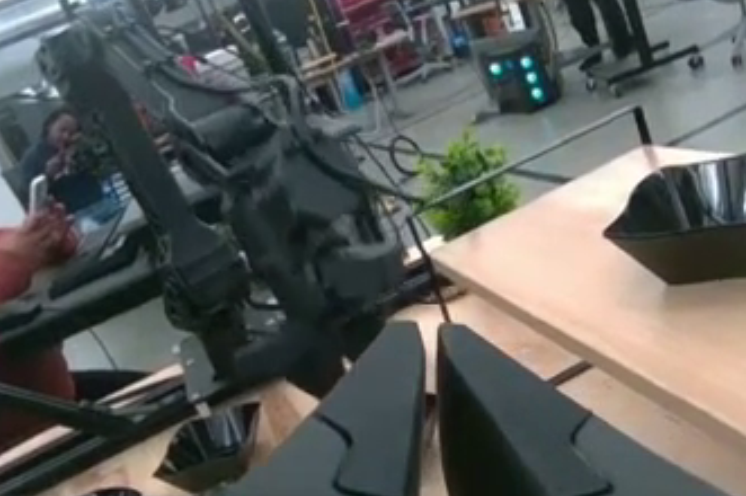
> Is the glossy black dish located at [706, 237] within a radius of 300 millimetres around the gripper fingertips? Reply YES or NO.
YES.
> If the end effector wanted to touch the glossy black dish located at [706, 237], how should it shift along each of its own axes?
143 millimetres right, 64 millimetres down and 208 millimetres forward.
